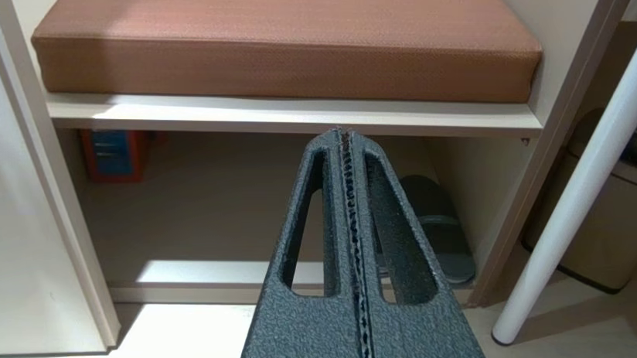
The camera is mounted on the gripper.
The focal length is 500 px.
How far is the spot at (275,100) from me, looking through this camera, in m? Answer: approximately 0.713 m
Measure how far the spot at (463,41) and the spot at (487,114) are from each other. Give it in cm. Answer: approximately 11.0 cm
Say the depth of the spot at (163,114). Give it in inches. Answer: approximately 26.6 in
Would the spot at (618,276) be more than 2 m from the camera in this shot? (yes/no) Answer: no
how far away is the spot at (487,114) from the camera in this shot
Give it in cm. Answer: approximately 72.4 cm
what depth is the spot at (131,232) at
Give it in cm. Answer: approximately 98.7 cm
